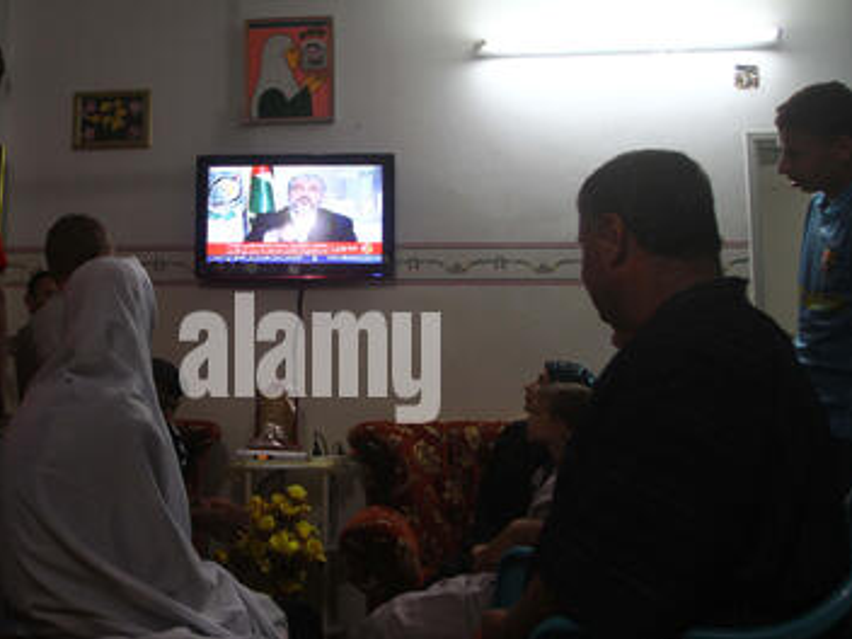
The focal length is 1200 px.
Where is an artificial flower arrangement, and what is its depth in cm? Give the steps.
Location: (277, 545)
Edge pixels: (260, 589), (301, 487)
Apparent span = sqrt((301 - 260)^2 + (589 - 487)^2) = 110 px
True span ≈ 35.8 cm
Depth = focal length * true span / apparent span = 1200 * 35.8 / 110 = 390.5 cm
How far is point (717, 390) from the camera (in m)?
1.931
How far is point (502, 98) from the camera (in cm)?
449.3
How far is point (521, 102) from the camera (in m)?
4.486
